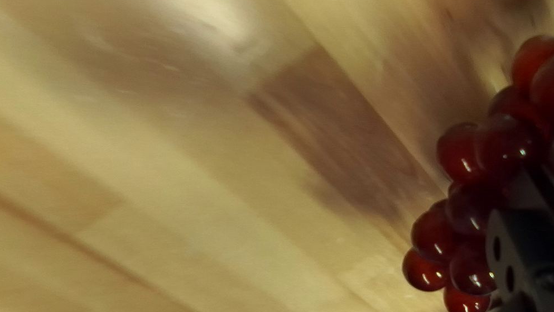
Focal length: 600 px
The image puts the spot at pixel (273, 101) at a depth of 224 mm.
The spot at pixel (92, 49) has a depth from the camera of 208 mm.
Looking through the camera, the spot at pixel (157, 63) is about 212 mm away.
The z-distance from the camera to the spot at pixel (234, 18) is 201 mm.
